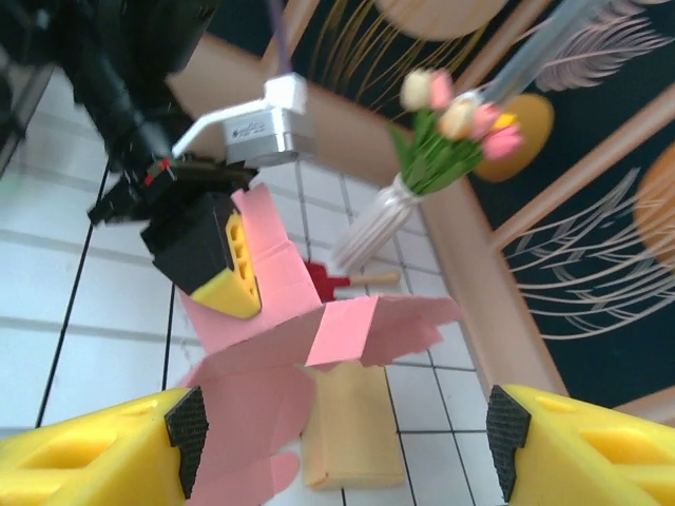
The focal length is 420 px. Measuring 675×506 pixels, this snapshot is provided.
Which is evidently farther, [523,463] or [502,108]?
[502,108]

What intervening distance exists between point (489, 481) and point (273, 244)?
52.3 cm

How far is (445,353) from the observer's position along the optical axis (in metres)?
0.69

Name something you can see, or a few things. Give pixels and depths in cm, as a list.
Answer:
- box (264,358): 32.2 cm
- tan block (353,421): 47.4 cm

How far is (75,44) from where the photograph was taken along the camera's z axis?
255 millimetres

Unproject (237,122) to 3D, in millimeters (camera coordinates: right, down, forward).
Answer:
(-54, -73, 225)

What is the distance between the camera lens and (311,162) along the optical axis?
0.82 meters

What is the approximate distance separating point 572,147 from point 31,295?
0.78 meters

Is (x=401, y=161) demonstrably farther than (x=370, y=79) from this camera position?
No

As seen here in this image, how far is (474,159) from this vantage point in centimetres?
50.8

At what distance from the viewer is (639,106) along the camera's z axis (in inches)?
23.95

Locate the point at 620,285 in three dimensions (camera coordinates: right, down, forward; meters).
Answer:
(0.397, 0.039, 0.578)

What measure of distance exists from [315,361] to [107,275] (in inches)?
14.10

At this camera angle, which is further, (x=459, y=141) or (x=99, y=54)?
(x=459, y=141)

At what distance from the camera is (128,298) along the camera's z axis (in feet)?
1.52

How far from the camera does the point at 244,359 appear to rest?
1.017ft

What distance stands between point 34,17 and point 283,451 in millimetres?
429

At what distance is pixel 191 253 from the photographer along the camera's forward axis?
0.24 metres
